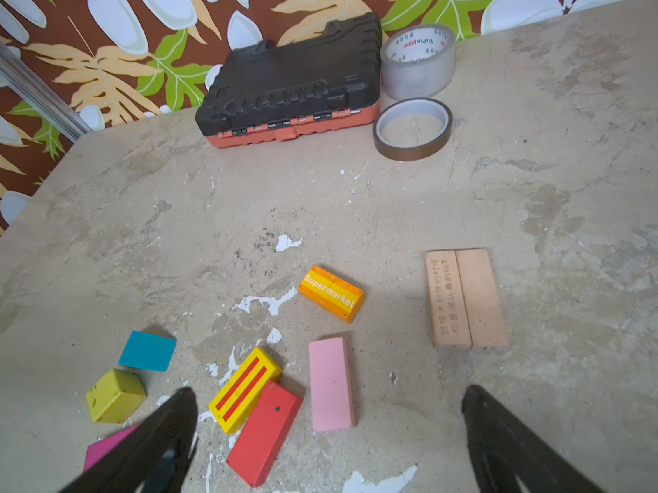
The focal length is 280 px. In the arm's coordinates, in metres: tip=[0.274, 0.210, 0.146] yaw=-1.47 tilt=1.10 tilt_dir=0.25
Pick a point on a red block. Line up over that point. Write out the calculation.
Red block: pixel (255, 450)
Where the gripper would land: (377, 429)
Gap right in the image ≈ -0.090 m
Gap up in the image ≈ -0.012 m
Image right, in the arm's axes = (cos(yaw), sin(yaw)) = (cos(-1.47), sin(-1.47)) = (0.101, -0.995)
Image up, in the arm's axes = (-sin(yaw), cos(yaw)) = (0.995, 0.101)
Move = gap right × image right + gap up × image up = -0.090 × (0.101, -0.995) + (-0.012) × (0.995, 0.101) = (-0.021, 0.088) m
New position = tip + move = (0.274, 0.210) + (-0.021, 0.088) = (0.253, 0.298) m
Length of the move = √((-0.021)² + 0.088²) = 0.090 m
Lined up already (within 0.02 m)? 0.090 ≥ 0.02, so no
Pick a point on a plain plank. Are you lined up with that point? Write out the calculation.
Plain plank: pixel (480, 290)
Where the gripper would land: (377, 429)
Gap right in the image ≈ 0.092 m
Gap up in the image ≈ 0.083 m
Image right, in the arm's axes = (cos(yaw), sin(yaw)) = (cos(-1.47), sin(-1.47)) = (0.101, -0.995)
Image up, in the arm's axes = (-sin(yaw), cos(yaw)) = (0.995, 0.101)
Move = gap right × image right + gap up × image up = 0.092 × (0.101, -0.995) + 0.083 × (0.995, 0.101) = (0.092, -0.083) m
New position = tip + move = (0.274, 0.210) + (0.092, -0.083) = (0.366, 0.127) m
Length of the move = √(0.092² + (-0.083)²) = 0.124 m
Lined up (within 0.02 m)? 0.124 ≥ 0.02, so no
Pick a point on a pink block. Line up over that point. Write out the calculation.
Pink block: pixel (332, 416)
Where the gripper would land: (377, 429)
Gap right in the image ≈ -0.030 m
Gap up in the image ≈ 0.007 m
Image right, in the arm's axes = (cos(yaw), sin(yaw)) = (cos(-1.47), sin(-1.47)) = (0.101, -0.995)
Image up, in the arm's axes = (-sin(yaw), cos(yaw)) = (0.995, 0.101)
Move = gap right × image right + gap up × image up = -0.030 × (0.101, -0.995) + 0.007 × (0.995, 0.101) = (0.004, 0.031) m
New position = tip + move = (0.274, 0.210) + (0.004, 0.031) = (0.278, 0.241) m
Length of the move = √(0.004² + 0.031²) = 0.031 m
Lined up already (within 0.02 m)? 0.031 ≥ 0.02, so no
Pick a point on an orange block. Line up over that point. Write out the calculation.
Orange block: pixel (324, 288)
Where the gripper would land: (377, 429)
Gap right in the image ≈ -0.035 m
Gap up in the image ≈ 0.102 m
Image right, in the arm's axes = (cos(yaw), sin(yaw)) = (cos(-1.47), sin(-1.47)) = (0.101, -0.995)
Image up, in the arm's axes = (-sin(yaw), cos(yaw)) = (0.995, 0.101)
Move = gap right × image right + gap up × image up = -0.035 × (0.101, -0.995) + 0.102 × (0.995, 0.101) = (0.098, 0.045) m
New position = tip + move = (0.274, 0.210) + (0.098, 0.045) = (0.372, 0.255) m
Length of the move = √(0.098² + 0.045²) = 0.108 m
Lined up already (within 0.02 m)? 0.108 ≥ 0.02, so no
